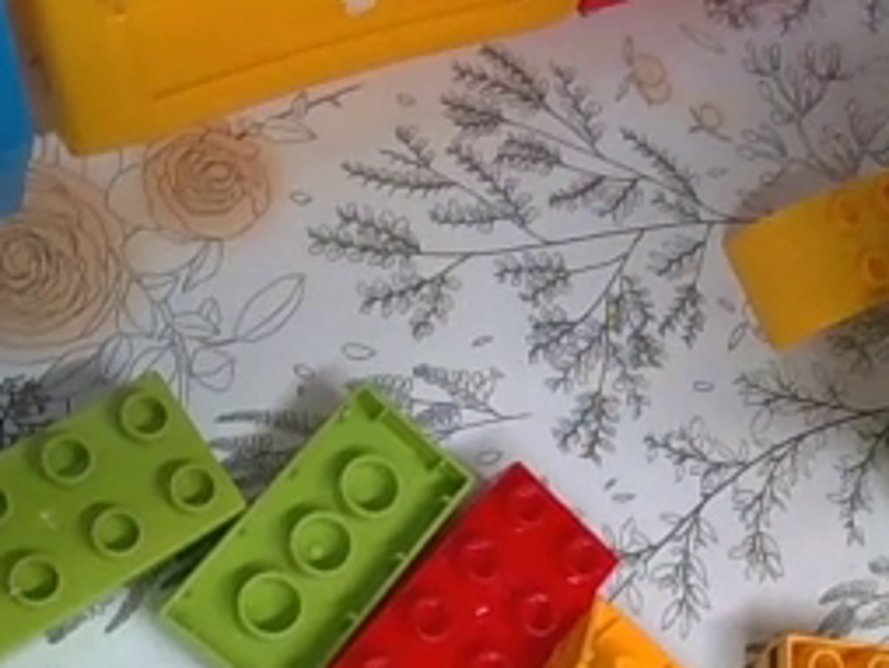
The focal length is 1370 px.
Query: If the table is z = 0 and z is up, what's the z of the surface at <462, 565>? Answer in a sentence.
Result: Its height is 2.2 centimetres.
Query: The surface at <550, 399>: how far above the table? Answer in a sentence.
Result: It's 0.0 centimetres up.
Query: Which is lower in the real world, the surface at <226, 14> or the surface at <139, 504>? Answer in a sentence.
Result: It's the surface at <139, 504>.
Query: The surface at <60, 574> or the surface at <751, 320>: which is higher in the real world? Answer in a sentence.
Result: It's the surface at <60, 574>.
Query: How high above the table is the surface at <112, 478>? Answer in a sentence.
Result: Its height is 1.9 centimetres.
